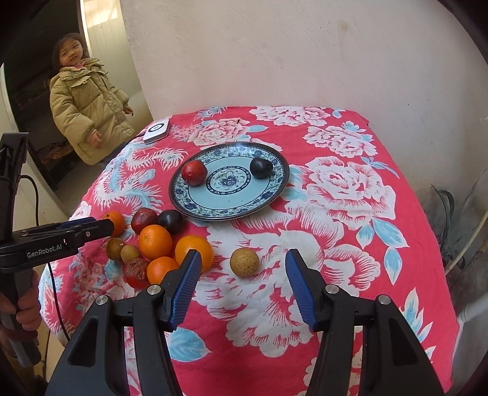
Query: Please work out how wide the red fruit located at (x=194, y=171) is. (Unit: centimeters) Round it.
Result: About 3 centimeters.
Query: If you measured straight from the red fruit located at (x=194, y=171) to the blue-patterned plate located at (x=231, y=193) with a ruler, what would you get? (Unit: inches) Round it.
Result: About 2 inches.
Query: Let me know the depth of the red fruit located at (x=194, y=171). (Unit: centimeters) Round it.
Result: About 22 centimeters.
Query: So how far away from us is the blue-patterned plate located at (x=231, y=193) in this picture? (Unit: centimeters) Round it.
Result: About 21 centimeters.
